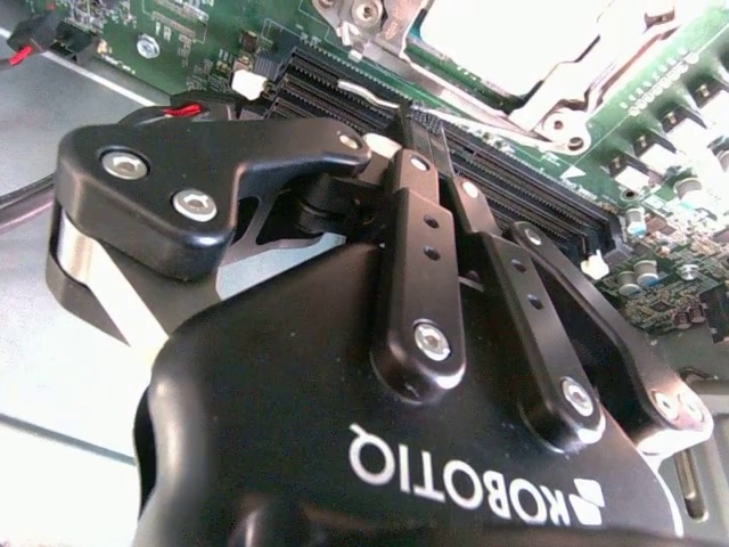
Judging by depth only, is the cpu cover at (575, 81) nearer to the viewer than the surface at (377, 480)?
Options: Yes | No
No
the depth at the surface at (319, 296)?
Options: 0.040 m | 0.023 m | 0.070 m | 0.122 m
0.070 m
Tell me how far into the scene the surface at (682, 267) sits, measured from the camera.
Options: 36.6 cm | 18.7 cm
18.7 cm
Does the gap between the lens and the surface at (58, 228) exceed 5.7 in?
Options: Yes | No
No
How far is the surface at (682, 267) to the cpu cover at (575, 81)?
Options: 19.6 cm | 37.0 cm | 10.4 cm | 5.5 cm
10.4 cm
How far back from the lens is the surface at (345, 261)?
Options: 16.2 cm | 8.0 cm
8.0 cm
